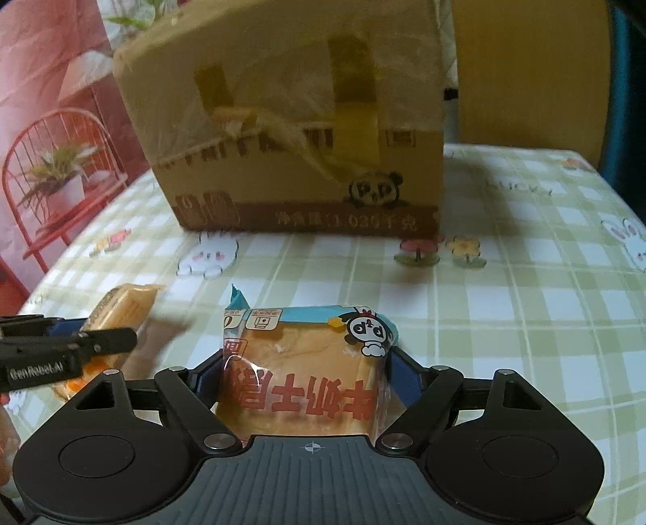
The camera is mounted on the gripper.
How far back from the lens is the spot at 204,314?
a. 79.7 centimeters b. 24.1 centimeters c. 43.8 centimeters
b.
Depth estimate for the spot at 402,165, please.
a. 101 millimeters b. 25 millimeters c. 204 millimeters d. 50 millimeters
c.
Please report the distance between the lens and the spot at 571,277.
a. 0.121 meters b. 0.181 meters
b.
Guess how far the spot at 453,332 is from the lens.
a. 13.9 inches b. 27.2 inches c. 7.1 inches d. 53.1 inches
c.
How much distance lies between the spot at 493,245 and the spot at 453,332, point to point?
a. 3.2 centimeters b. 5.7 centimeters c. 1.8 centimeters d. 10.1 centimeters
d.
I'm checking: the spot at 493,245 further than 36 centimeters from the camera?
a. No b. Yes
a.
